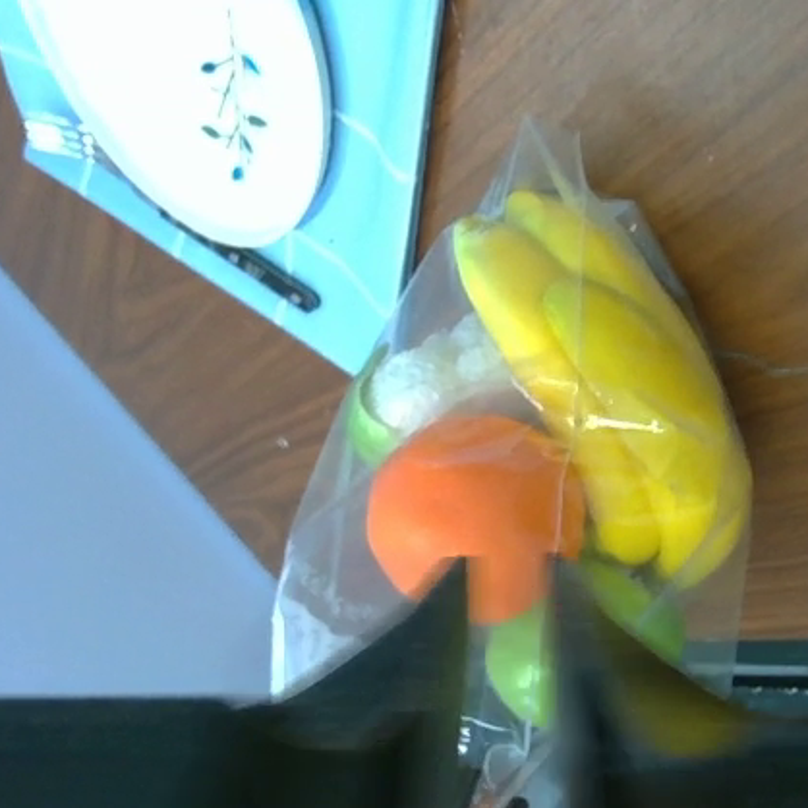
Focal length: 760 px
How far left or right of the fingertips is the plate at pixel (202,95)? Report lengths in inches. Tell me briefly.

Close to 6.0 in to the left.

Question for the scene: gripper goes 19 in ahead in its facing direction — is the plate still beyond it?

no

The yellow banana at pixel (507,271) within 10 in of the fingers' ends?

yes

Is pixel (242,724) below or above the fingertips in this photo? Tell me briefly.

Pixel (242,724) appears below the fingertips in the photo.

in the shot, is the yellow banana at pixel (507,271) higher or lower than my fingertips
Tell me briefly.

In the shot, the yellow banana at pixel (507,271) appears higher than the fingertips.

